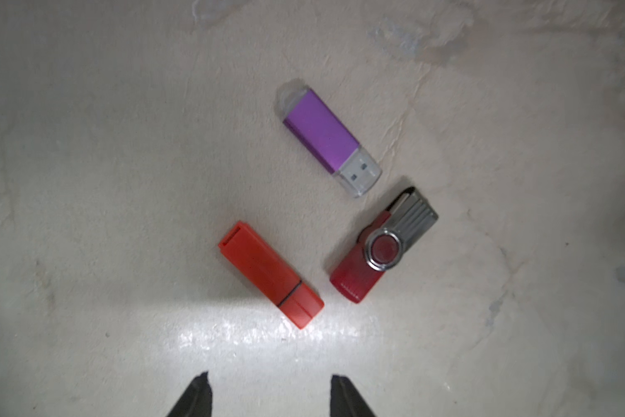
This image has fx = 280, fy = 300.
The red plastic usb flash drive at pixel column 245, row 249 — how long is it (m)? about 0.05m
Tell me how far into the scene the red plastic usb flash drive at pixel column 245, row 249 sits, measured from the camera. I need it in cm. about 12cm
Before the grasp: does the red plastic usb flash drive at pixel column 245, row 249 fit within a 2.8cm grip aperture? yes
